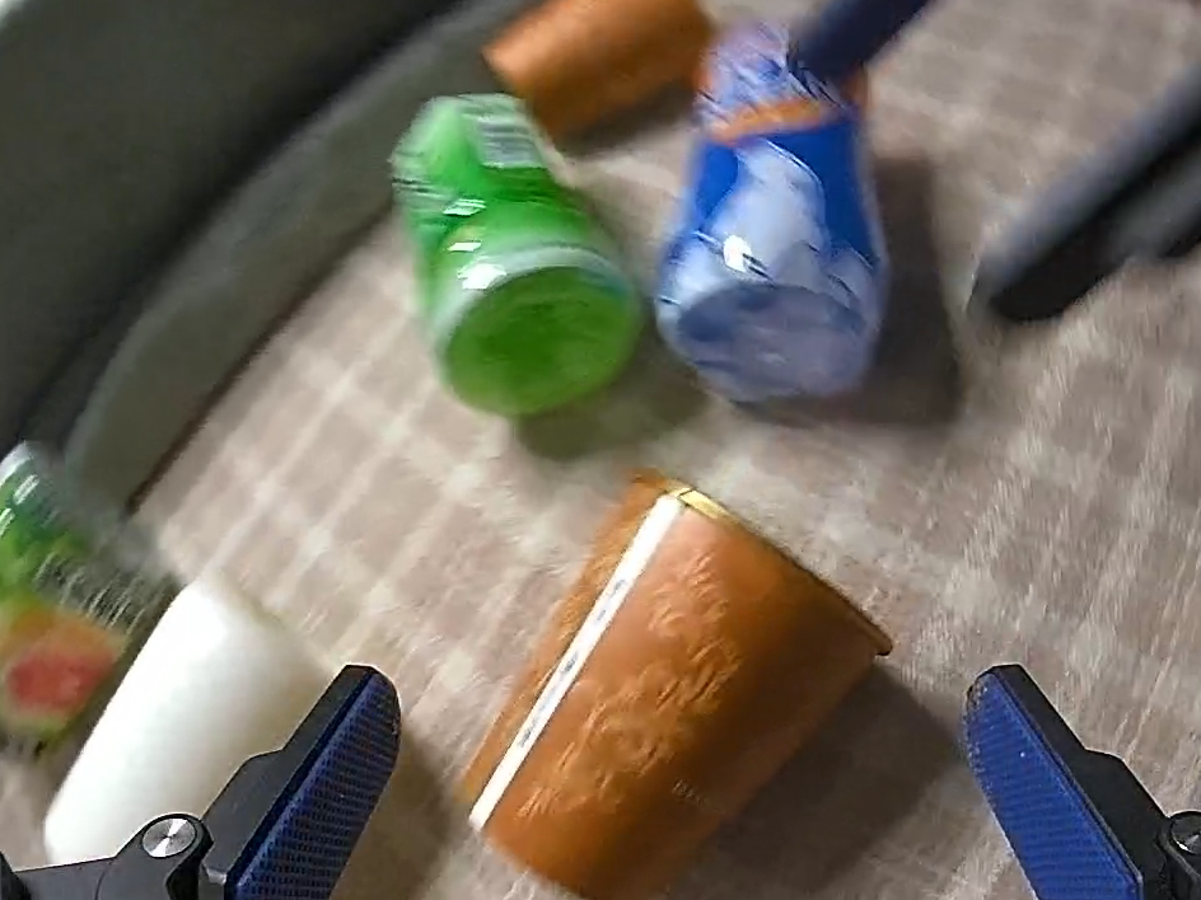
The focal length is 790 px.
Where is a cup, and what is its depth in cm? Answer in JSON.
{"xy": [694, 655], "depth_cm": 15.0}
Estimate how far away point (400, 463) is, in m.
0.274
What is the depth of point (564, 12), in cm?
29.5
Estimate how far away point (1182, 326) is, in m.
0.236
